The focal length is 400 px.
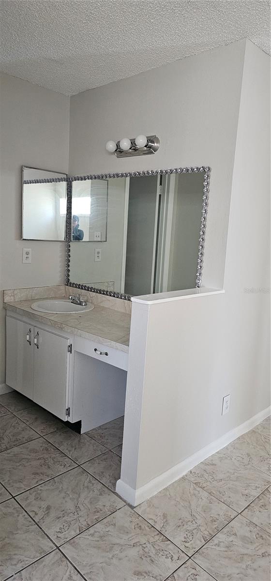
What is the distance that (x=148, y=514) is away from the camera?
1817mm

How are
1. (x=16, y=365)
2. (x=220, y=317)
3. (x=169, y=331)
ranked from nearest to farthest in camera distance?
(x=169, y=331) < (x=220, y=317) < (x=16, y=365)

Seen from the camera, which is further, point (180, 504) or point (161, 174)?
point (161, 174)

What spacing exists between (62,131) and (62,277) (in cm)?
109

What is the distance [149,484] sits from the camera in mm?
1935

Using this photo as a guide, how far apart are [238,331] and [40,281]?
4.93 feet

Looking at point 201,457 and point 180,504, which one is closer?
point 180,504

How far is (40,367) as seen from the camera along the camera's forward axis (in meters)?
2.54

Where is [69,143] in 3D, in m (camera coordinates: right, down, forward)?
(-0.50, -1.12, 3.03)

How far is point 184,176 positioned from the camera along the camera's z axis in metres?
2.28

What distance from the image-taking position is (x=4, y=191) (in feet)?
8.87

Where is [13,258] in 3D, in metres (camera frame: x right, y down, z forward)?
(-0.85, -0.22, 2.81)

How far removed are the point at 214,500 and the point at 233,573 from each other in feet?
1.31

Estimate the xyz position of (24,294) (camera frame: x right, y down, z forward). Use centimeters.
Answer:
(-80, 3, 291)

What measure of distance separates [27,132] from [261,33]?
1602 mm

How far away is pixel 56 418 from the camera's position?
2.64 meters

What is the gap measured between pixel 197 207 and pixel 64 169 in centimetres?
128

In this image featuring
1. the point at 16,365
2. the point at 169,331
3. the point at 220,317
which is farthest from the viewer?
the point at 16,365

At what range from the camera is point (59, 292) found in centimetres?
313

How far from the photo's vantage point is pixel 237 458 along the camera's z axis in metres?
2.30

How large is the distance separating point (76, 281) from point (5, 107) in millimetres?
1269

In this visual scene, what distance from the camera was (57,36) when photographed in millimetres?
2062

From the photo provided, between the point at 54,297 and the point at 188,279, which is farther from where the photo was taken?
the point at 54,297
